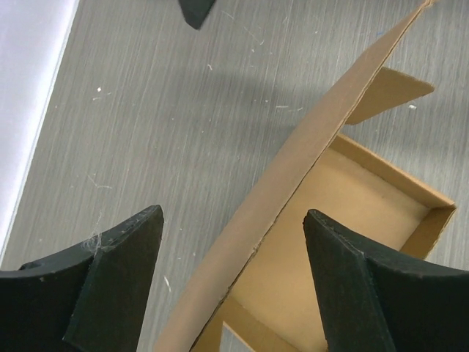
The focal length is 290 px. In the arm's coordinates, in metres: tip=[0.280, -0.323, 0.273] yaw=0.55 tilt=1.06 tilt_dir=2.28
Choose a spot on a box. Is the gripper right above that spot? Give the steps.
Box: at (251, 286)
Where the gripper would land: (283, 218)
Error right in the picture ~ -0.045 m
Error up in the picture ~ -0.093 m
Picture right, in the arm's axes = (cos(yaw), sin(yaw)) = (cos(0.55), sin(0.55)) = (0.853, 0.523)
Picture up, in the arm's axes = (-sin(yaw), cos(yaw)) = (-0.523, 0.853)
Move = error right * picture right + error up * picture up = -0.045 * (0.853, 0.523) + (-0.093) * (-0.523, 0.853) = (0.010, -0.103) m
New position = tip + move = (0.280, -0.323) + (0.010, -0.103) = (0.290, -0.426) m
Length of the move = sqrt(0.010**2 + (-0.103)**2) = 0.103 m
Lined up (within 0.02 m)? 0.103 >= 0.02, so no
